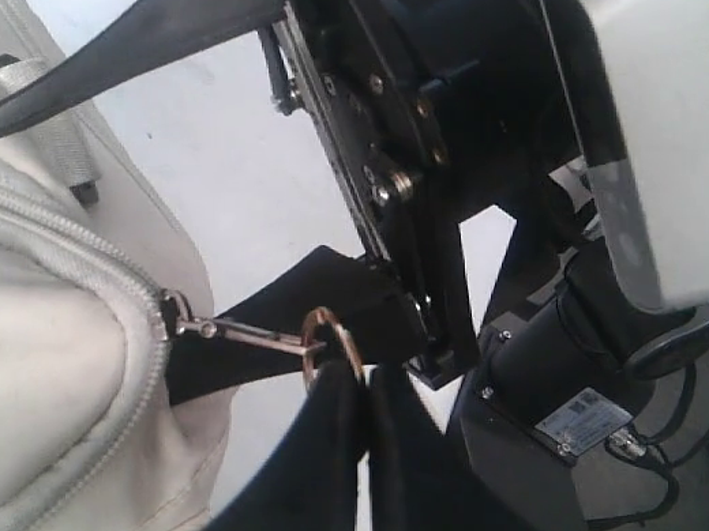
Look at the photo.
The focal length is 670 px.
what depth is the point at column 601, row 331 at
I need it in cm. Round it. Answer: Looks like 45 centimetres.
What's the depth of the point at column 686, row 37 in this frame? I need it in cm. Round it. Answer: Close to 11 centimetres.
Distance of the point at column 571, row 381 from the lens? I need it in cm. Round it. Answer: 48 centimetres from the camera.
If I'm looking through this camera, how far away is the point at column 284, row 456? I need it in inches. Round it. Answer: It's 3 inches away.
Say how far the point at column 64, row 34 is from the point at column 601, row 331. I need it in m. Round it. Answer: I get 0.49 metres.
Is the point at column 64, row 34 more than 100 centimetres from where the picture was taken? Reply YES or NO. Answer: NO
